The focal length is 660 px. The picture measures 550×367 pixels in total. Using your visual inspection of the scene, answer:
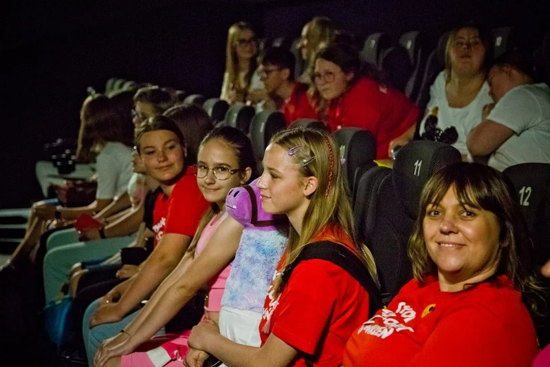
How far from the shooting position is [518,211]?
128 cm

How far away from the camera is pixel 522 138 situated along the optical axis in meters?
2.67

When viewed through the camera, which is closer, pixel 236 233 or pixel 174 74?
pixel 236 233

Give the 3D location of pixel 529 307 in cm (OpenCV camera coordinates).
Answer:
(48, 23, 124)

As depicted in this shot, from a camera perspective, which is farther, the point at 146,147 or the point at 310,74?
the point at 310,74

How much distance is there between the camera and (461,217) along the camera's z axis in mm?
1284

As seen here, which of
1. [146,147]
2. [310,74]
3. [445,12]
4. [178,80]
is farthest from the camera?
[178,80]

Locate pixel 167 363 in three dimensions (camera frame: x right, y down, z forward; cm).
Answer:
(-33, 55, 200)

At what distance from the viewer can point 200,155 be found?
6.98 feet

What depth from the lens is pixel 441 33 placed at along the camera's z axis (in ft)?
14.9

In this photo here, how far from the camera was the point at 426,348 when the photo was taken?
120 centimetres

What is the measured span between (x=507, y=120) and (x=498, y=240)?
1544 millimetres

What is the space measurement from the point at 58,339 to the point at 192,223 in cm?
87

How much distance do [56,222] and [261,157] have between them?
4.33ft

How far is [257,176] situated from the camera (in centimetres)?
219

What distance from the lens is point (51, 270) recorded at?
124 inches

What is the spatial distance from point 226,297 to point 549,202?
2.86 feet

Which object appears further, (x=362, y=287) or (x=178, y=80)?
(x=178, y=80)

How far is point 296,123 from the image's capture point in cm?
238

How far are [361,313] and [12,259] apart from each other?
2683mm

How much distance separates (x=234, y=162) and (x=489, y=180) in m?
0.99

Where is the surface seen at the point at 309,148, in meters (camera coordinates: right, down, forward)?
(0.08, -0.08, 1.58)

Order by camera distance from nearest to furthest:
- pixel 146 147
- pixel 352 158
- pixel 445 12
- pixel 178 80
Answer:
pixel 352 158, pixel 146 147, pixel 445 12, pixel 178 80
